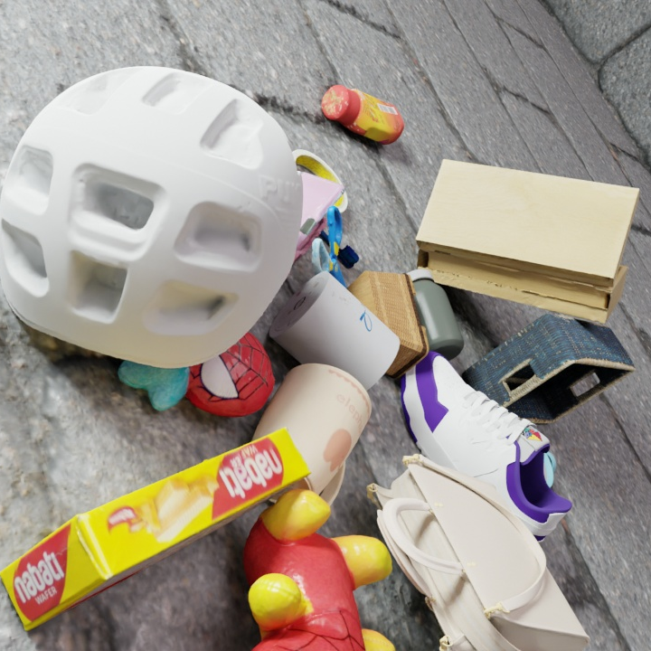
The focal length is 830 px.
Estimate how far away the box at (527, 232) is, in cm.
105.3
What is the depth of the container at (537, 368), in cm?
104.7
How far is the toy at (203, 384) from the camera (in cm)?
67.3
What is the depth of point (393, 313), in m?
0.883
